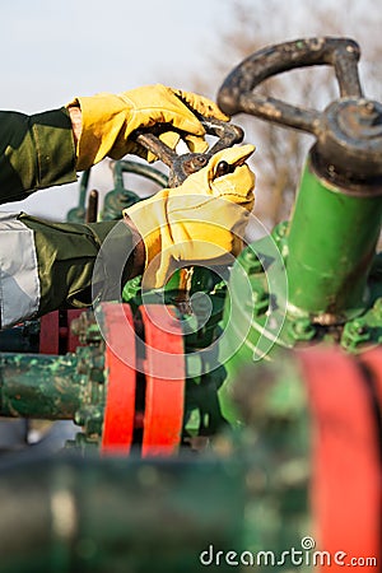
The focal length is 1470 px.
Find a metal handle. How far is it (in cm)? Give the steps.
Pixel: (287, 61)
Endpoints: (218, 102), (358, 57)
Span in the image = √((358 - 218)² + (102 - 57)²) = 147 px
Physical span ≈ 14.1 cm
Depth = focal length × physical span / span in the image = 1470 × 14.1 / 147 = 141.0 cm
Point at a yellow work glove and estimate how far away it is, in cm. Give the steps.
Pixel: (136, 115)
Endpoints: (82, 131), (218, 108)
Span in the image = √((218 - 82)² + (131 - 108)²) = 138 px
Physical span ≈ 19.6 cm
Depth = focal length × physical span / span in the image = 1470 × 19.6 / 138 = 208.8 cm
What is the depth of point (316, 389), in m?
1.027
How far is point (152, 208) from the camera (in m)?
1.863
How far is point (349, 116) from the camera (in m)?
1.316
